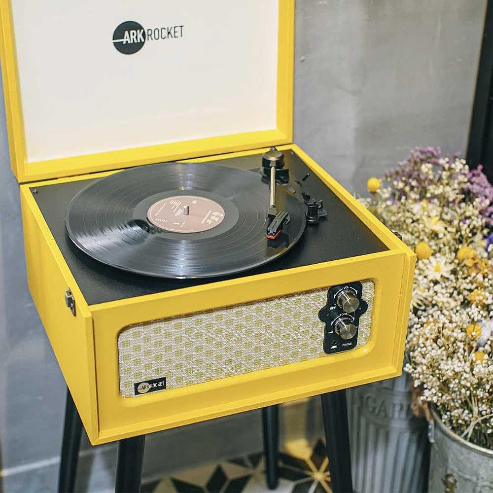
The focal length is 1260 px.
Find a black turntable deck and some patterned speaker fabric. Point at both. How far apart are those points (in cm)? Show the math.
Black turntable deck: at (299, 247), depth ≈ 155.2 cm
Patterned speaker fabric: at (228, 340), depth ≈ 152.2 cm
Offset across the image ≈ 14.2 cm
Depth offset = 155.2 − 152.2 = 3.0 cm
Distance = √(offset across the image² + depth offset²) = √(14.2² + 3.0²) = 14.5 cm
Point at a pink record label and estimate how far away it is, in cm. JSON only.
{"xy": [186, 214], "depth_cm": 159.3}
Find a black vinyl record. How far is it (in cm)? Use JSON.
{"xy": [181, 220], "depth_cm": 158.2}
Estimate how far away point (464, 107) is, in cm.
202.2
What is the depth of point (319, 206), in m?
1.62
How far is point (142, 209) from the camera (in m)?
1.60
